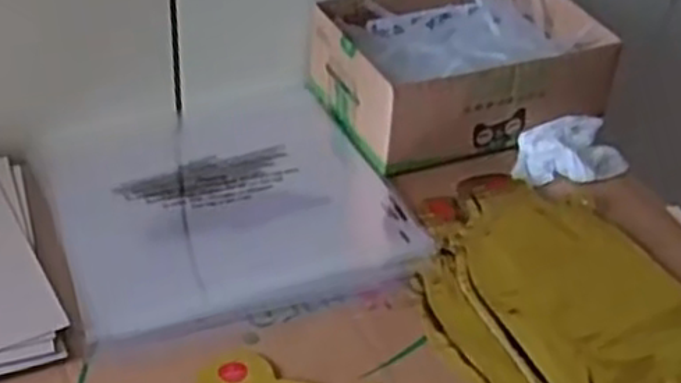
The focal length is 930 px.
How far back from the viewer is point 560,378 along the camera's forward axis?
49.8 centimetres

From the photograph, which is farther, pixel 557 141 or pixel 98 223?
pixel 557 141

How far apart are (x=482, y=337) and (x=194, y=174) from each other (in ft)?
0.73

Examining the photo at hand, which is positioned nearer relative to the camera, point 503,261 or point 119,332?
point 119,332

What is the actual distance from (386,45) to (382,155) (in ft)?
0.29

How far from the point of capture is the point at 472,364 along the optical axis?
1.672 ft

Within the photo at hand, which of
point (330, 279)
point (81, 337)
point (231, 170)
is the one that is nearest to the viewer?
point (81, 337)

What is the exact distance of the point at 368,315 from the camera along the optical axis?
53.1 centimetres

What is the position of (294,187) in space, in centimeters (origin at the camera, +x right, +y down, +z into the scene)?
(-3.1, -0.3, 61.6)

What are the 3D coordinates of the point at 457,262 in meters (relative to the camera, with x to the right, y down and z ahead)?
(0.071, 0.043, 0.563)

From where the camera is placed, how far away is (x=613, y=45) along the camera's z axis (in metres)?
0.65

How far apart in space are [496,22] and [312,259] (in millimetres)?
244

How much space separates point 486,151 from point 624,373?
20.0 centimetres

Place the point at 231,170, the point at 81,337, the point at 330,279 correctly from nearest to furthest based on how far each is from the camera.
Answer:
1. the point at 81,337
2. the point at 330,279
3. the point at 231,170

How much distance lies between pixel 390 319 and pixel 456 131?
15.8 centimetres

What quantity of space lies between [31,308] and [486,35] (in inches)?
14.56

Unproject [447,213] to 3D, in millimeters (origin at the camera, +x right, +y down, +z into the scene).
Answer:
(69, 14, 604)

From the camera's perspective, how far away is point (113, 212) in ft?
1.90

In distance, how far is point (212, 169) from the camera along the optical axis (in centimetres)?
62.9

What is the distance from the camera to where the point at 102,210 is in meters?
0.58

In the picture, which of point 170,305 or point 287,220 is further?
point 287,220

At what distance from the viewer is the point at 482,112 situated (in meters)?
0.63

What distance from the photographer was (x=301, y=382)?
19.20 inches
